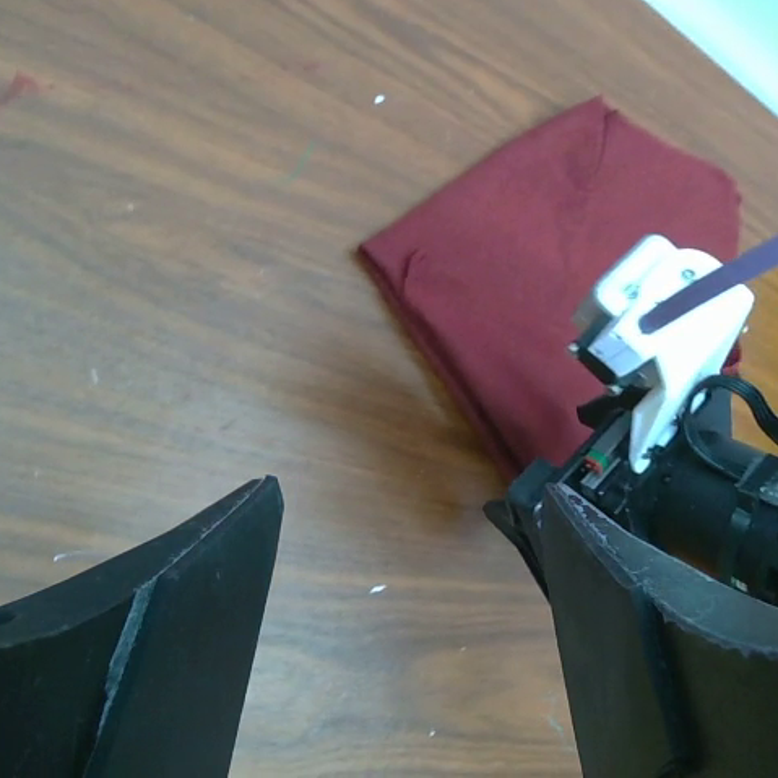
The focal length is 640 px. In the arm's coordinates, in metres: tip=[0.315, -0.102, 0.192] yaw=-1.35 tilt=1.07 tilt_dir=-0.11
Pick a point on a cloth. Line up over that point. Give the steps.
Cloth: at (486, 270)
Where the gripper would land: (227, 488)
Gap right in the image ~ 0.146 m
Gap up in the image ~ 0.132 m
Image right, in the arm's axes = (cos(yaw), sin(yaw)) = (cos(-1.35), sin(-1.35)) = (0.219, -0.976)
Image up, in the arm's axes = (-sin(yaw), cos(yaw)) = (0.976, 0.219)
Move = gap right * image right + gap up * image up = 0.146 * (0.219, -0.976) + 0.132 * (0.976, 0.219) = (0.161, -0.114) m
New position = tip + move = (0.315, -0.102) + (0.161, -0.114) = (0.476, -0.216) m
Distance to move = sqrt(0.161**2 + (-0.114)**2) = 0.197 m
Already lined up (within 0.02 m)? 0.197 >= 0.02, so no
